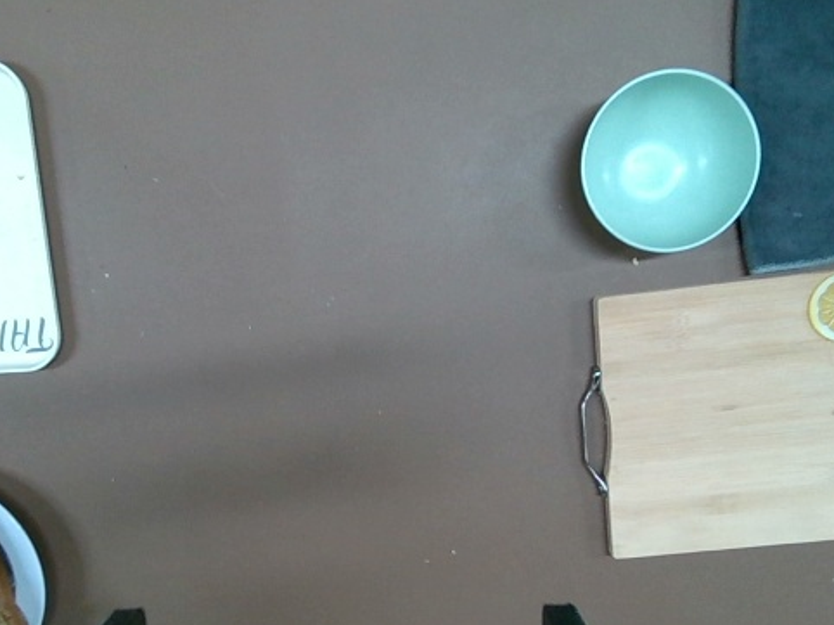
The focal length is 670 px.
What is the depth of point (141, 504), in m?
0.628
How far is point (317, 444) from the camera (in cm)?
60.8
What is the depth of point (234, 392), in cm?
60.3
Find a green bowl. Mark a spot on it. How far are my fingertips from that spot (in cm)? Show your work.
Where the fingertips would meet: pixel (347, 617), depth ≈ 16.4 cm
Green bowl: pixel (670, 163), depth ≈ 54.1 cm
Forward = object depth − fingertip depth = 54.1 − 16.4 = 37.7 cm
Right of the fingertips ≈ 23.8 cm
Down from the fingertips ≈ -23.0 cm
Total distance = √(forward² + right² + down²) = √(37.7² + 23.8² + (-23.0)²) = 50.2 cm
